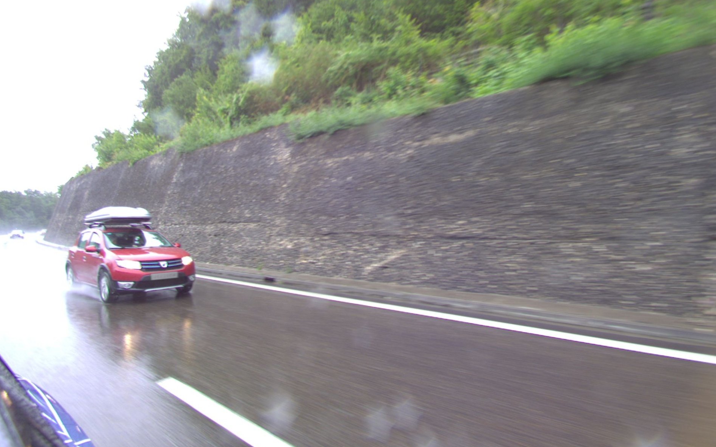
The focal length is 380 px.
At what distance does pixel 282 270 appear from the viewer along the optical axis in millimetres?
11243

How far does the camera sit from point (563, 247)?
6.53 metres

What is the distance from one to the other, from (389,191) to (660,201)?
5.21m

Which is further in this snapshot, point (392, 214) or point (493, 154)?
point (392, 214)

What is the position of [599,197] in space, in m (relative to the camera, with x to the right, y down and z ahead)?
(4.03, -0.42, 6.38)

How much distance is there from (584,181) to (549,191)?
1.86ft

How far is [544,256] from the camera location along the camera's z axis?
670cm

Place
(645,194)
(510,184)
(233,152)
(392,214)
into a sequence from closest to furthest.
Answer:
(645,194), (510,184), (392,214), (233,152)

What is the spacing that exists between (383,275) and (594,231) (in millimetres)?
4302

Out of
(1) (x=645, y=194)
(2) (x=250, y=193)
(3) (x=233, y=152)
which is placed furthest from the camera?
(3) (x=233, y=152)

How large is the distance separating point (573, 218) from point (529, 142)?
5.70 feet

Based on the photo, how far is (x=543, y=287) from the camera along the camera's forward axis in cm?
660

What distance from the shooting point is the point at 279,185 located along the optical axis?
1269 cm

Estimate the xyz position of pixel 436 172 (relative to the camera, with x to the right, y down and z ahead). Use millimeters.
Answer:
(1772, -1123, 8542)

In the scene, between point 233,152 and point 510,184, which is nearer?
point 510,184

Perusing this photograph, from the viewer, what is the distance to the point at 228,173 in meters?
15.3

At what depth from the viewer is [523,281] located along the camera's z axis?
681cm

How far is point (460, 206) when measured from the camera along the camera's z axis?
8072mm

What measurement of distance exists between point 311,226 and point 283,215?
1.47 m

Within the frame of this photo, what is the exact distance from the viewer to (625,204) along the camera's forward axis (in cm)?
614

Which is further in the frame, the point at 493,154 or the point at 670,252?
the point at 493,154

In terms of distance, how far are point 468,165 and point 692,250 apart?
3.90m

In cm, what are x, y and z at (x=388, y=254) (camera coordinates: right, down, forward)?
(70, 71, 889)
